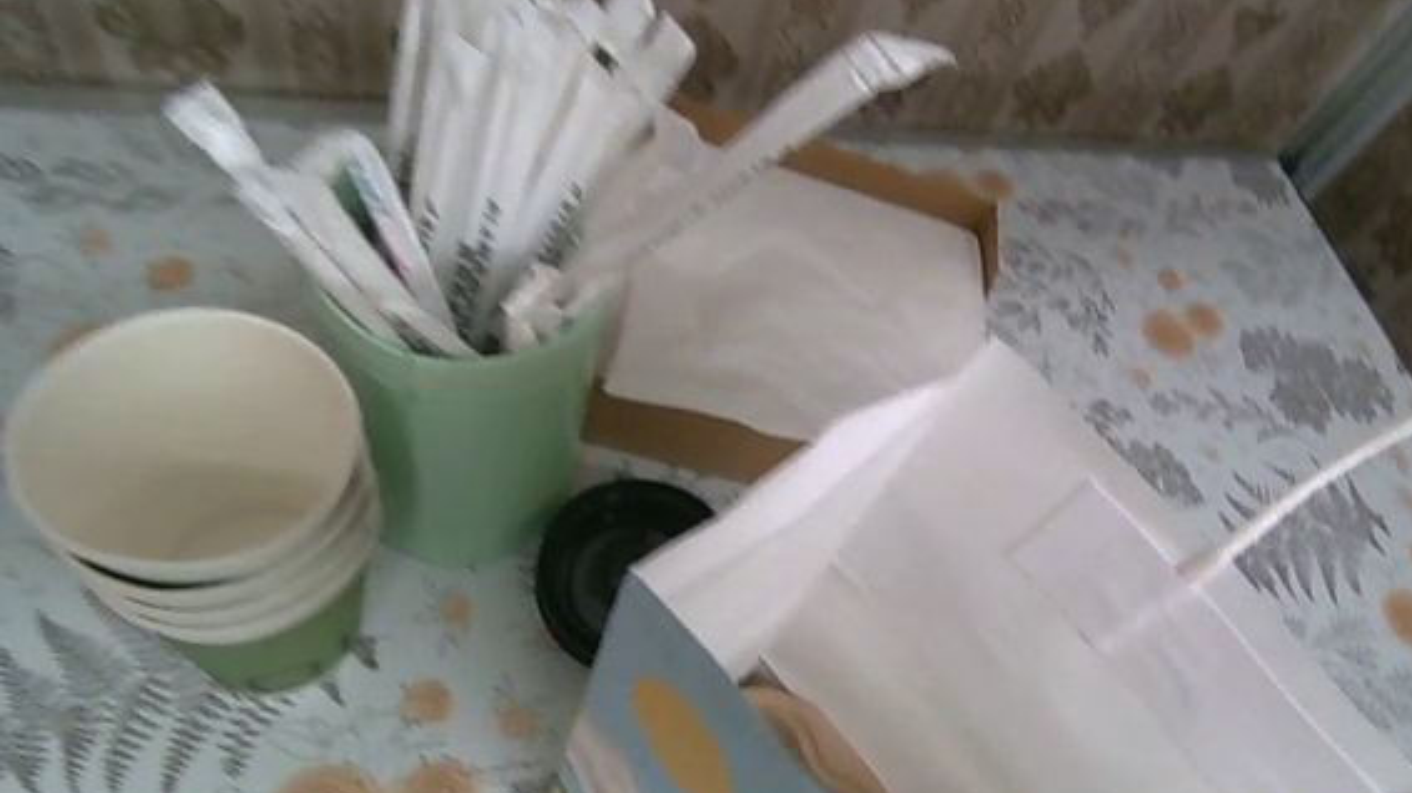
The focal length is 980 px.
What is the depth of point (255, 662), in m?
0.336
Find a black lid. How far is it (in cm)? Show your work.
Location: (612, 522)
Edges: (545, 622), (660, 481)
Size in pixels = sqrt((660 - 545)^2 + (622 - 481)^2) = 182 px
Physical size: about 8.3 cm
Depth = focal length * physical size / size in pixels = 980 * 8.3 / 182 = 44.7 cm
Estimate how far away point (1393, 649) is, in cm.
59.0
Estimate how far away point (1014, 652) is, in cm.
27.8
